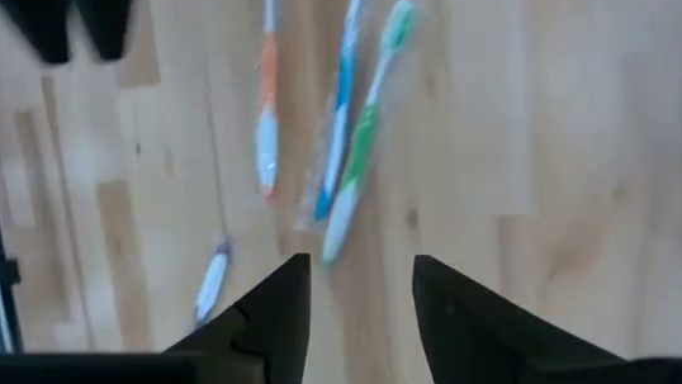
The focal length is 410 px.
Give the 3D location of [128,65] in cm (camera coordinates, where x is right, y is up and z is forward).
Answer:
(-17.4, 10.4, 32.9)

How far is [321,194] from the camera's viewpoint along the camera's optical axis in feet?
0.96

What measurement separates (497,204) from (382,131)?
8.7 centimetres

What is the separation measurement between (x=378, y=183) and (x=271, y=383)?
22.5cm

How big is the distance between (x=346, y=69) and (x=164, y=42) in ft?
0.50

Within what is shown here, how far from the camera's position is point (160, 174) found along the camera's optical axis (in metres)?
0.34

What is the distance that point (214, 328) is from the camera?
65 millimetres

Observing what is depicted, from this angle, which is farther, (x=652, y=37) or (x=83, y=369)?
(x=652, y=37)

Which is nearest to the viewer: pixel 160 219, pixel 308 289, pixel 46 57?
pixel 308 289

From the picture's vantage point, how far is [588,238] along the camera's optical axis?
9.75 inches

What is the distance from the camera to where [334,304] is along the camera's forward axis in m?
0.30

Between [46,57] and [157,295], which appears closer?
[46,57]

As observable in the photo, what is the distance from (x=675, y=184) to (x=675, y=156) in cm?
1.5

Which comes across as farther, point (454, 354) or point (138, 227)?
point (138, 227)

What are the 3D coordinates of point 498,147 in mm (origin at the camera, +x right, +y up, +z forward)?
(96, 27, 256)

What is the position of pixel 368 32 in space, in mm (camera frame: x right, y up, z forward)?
(17, 104, 270)

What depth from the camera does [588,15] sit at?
23.3cm

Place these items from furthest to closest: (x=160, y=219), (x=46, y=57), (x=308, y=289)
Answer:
1. (x=160, y=219)
2. (x=46, y=57)
3. (x=308, y=289)

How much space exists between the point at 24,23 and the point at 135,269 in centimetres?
27.0

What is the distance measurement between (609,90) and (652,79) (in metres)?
0.02

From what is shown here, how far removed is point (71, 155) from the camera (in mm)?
362

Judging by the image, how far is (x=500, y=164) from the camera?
0.26 metres

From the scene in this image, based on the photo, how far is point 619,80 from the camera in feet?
0.77
